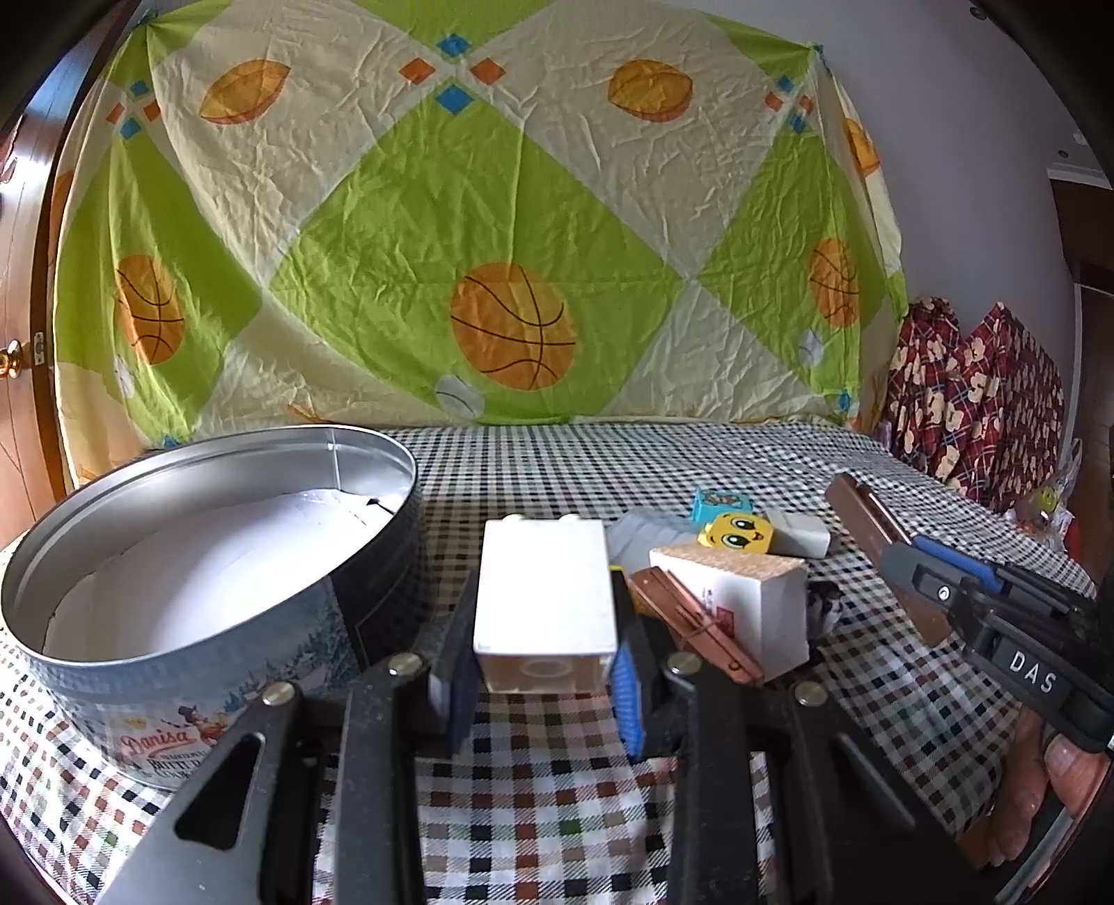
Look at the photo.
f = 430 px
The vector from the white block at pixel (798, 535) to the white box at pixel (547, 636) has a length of 24.2 centimetres.
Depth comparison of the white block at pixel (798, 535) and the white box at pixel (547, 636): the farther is the white block.
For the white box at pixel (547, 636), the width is 3.1 centimetres.
